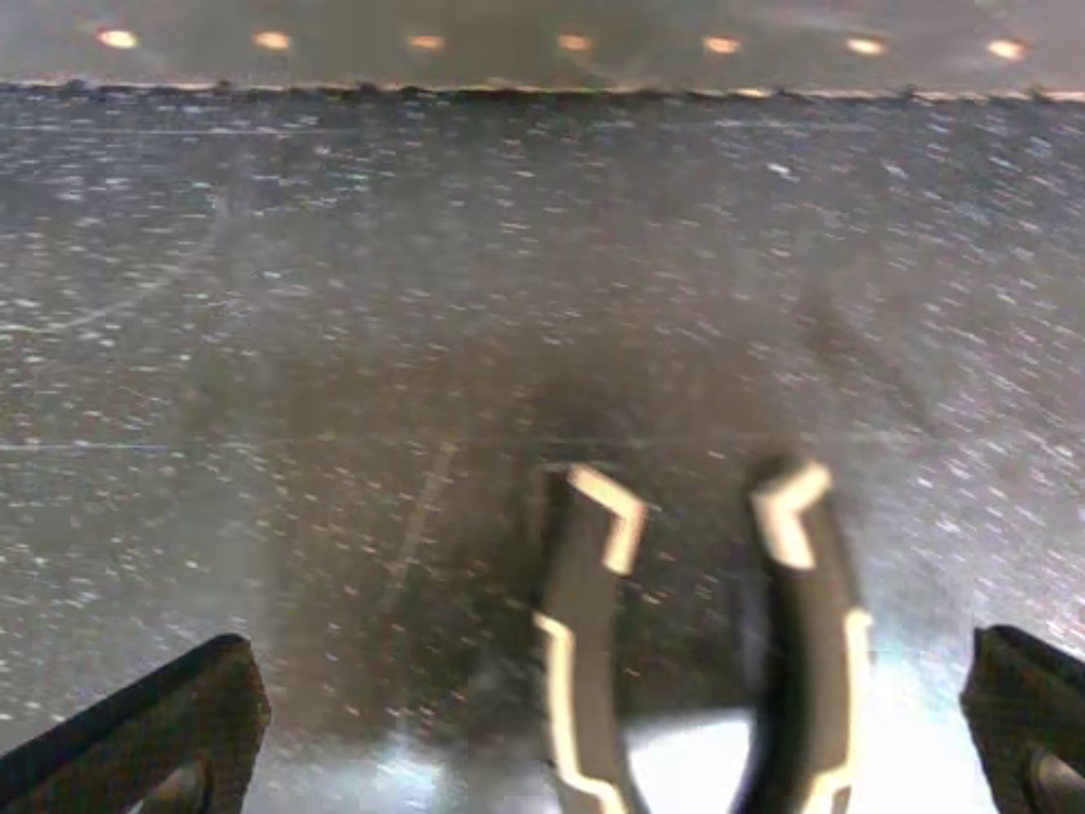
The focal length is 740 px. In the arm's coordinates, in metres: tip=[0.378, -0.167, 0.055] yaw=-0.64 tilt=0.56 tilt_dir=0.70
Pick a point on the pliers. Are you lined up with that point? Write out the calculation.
Pliers: at (801, 781)
Where the gripper would land: (586, 636)
Gap right in the image: about 0.037 m
Gap up in the image: about -0.025 m
Image right, in the arm's axes = (cos(yaw), sin(yaw)) = (cos(-0.64), sin(-0.64)) = (0.802, -0.597)
Image up, in the arm's axes = (-sin(yaw), cos(yaw)) = (0.597, 0.802)
Move = gap right * image right + gap up * image up = 0.037 * (0.802, -0.597) + (-0.025) * (0.597, 0.802) = (0.015, -0.042) m
Target = tip + move = (0.378, -0.167) + (0.015, -0.042) = (0.393, -0.209) m
Length of the move = sqrt(0.015^2 + (-0.042)^2) = 0.045 m
Lined up (within 0.02 m)? 0.045 >= 0.02, so no
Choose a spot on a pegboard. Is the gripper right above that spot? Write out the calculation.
Pegboard: at (719, 46)
Where the gripper would land: (586, 636)
Gap right in the image: about 0.023 m
Gap up in the image: about 0.103 m
Image right, in the arm's axes = (cos(yaw), sin(yaw)) = (cos(-0.64), sin(-0.64)) = (0.802, -0.597)
Image up, in the arm's axes = (-sin(yaw), cos(yaw)) = (0.597, 0.802)
Move = gap right * image right + gap up * image up = 0.023 * (0.802, -0.597) + 0.103 * (0.597, 0.802) = (0.080, 0.069) m
Target = tip + move = (0.378, -0.167) + (0.080, 0.069) = (0.458, -0.098) m
Length of the move = sqrt(0.080^2 + 0.069^2) = 0.106 m
Lined up (within 0.02 m)? 0.106 >= 0.02, so no
